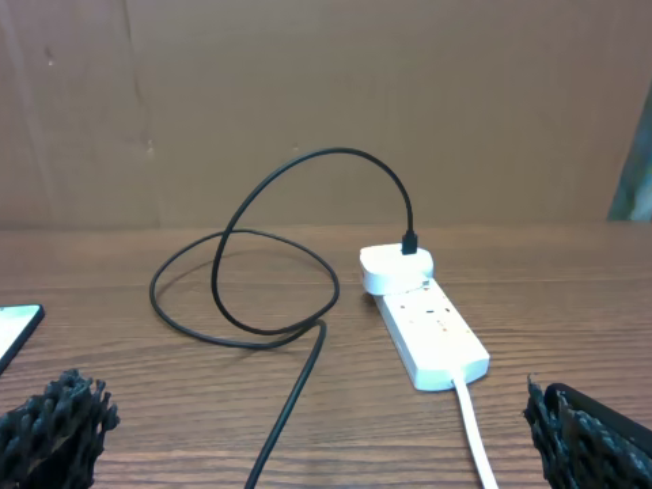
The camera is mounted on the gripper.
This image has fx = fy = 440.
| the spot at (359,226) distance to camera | 64 cm. |
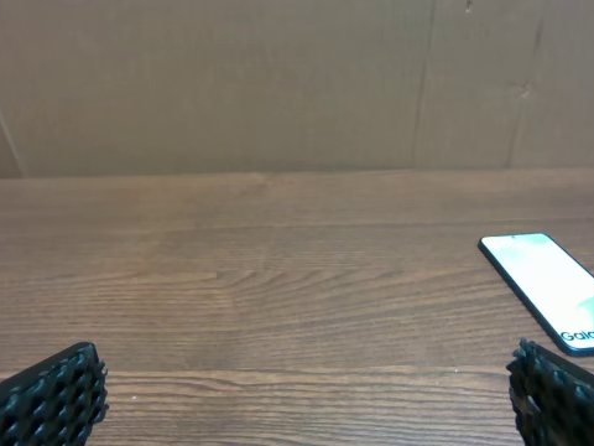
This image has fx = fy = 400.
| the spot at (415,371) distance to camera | 29 cm. |
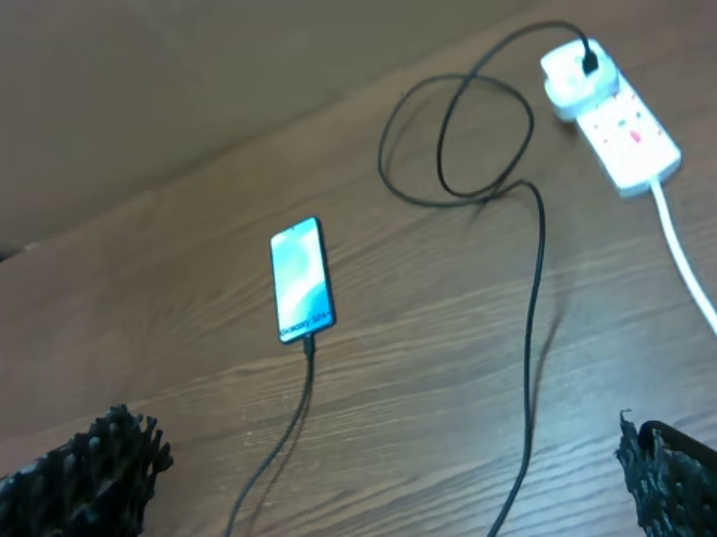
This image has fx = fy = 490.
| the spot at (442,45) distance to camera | 67 cm. |
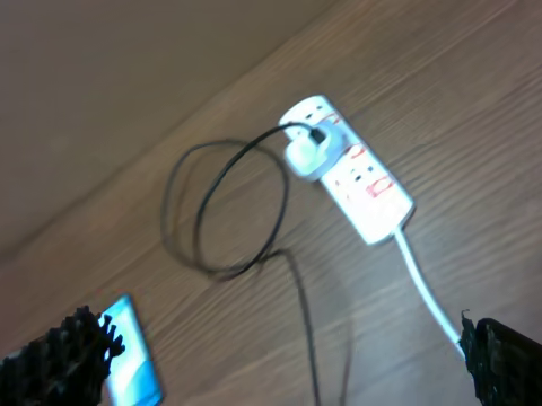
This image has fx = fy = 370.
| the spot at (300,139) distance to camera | 42 cm. |
